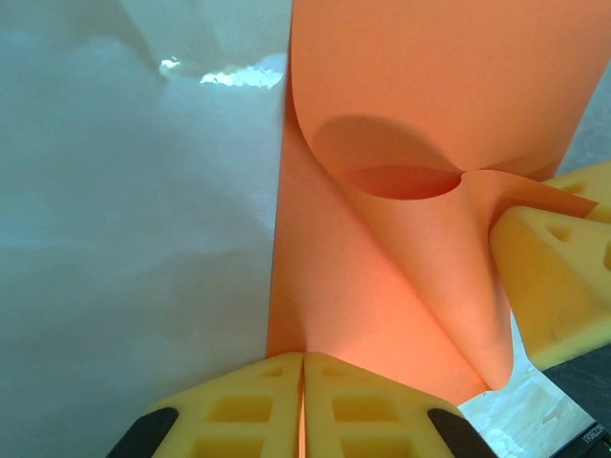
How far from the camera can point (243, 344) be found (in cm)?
8.1

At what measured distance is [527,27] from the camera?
0.282ft

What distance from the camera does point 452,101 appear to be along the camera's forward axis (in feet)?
0.274

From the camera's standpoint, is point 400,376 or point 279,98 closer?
point 279,98

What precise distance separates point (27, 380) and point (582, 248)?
107mm

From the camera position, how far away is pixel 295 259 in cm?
7.8

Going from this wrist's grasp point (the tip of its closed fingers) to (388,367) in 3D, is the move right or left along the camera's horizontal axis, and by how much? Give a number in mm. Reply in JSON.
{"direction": "right", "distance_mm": 26}

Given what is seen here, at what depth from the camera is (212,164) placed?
6.1 cm

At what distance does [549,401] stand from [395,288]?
0.203 meters

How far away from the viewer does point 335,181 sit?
0.076 meters

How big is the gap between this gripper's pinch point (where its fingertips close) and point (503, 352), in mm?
75

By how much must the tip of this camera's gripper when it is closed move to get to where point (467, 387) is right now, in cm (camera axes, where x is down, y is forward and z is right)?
(2.8, 5.4, 6.6)

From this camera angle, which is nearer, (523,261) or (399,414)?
(399,414)

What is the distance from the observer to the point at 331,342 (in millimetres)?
95

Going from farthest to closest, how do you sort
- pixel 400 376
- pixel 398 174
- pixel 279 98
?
pixel 400 376
pixel 398 174
pixel 279 98

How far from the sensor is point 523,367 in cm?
18.0

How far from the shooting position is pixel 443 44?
0.076 meters

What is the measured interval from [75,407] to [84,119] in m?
0.051

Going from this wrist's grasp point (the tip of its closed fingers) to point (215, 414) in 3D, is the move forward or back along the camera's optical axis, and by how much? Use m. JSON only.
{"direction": "back", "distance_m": 0.026}

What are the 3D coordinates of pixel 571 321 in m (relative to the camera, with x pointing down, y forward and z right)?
(0.018, 0.077, 0.056)

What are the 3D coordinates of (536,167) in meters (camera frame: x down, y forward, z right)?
(-0.019, 0.111, 0.071)

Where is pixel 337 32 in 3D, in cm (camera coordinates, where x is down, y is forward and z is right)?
(-3.4, 6.3, 0.6)

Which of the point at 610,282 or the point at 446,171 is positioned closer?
the point at 610,282

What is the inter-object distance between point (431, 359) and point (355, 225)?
0.068m

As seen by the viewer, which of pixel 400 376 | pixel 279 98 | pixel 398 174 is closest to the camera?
pixel 279 98

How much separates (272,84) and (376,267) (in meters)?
0.051

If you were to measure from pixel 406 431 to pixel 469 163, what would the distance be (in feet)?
0.218
